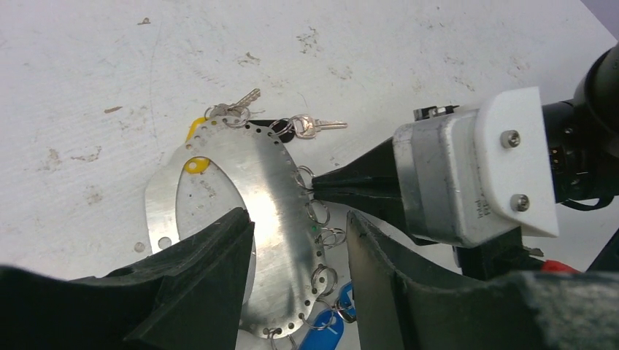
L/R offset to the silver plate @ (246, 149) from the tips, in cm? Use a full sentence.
In the left-right direction, the silver plate @ (246, 149) is displaced from the claw by 4.7 centimeters to the left.
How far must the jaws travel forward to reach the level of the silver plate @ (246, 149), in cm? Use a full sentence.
Moving straight along its axis, the tool tip reaches the level of the silver plate @ (246, 149) after 10.1 centimeters.
